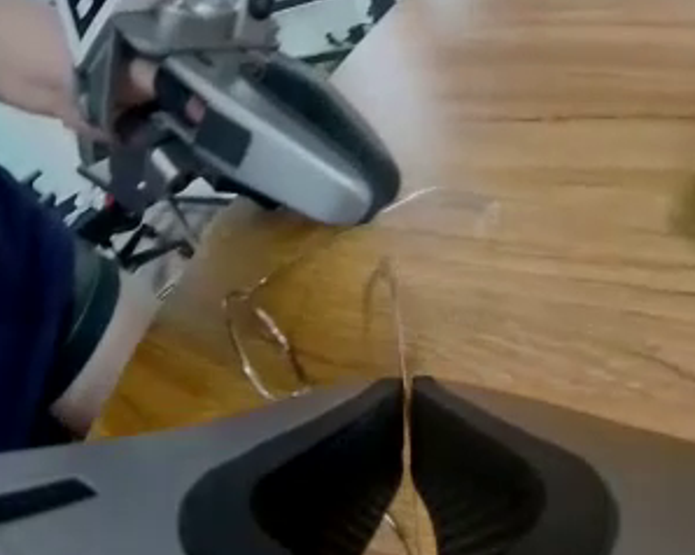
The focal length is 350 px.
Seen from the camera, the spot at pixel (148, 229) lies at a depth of 180.7 centimetres.
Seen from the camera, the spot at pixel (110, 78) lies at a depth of 12.4 centimetres.
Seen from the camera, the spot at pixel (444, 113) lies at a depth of 23.6 centimetres.
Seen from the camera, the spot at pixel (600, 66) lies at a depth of 20.6 centimetres.
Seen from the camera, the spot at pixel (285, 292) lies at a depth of 19.7 centimetres.
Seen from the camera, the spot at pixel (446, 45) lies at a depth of 29.9 centimetres.
